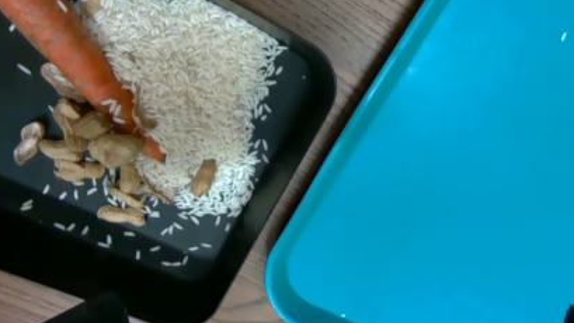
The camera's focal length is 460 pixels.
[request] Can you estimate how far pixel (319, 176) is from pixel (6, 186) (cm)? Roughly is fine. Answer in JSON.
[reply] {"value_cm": 18}
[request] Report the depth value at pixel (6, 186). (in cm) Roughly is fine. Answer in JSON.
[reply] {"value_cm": 29}
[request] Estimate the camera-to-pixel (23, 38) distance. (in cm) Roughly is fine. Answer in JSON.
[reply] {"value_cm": 26}
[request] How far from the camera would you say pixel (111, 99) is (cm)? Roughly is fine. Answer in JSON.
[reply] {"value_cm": 26}
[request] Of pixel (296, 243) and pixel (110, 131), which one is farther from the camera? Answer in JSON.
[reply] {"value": "pixel (296, 243)"}
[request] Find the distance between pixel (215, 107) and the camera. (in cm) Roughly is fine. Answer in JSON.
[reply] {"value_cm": 27}
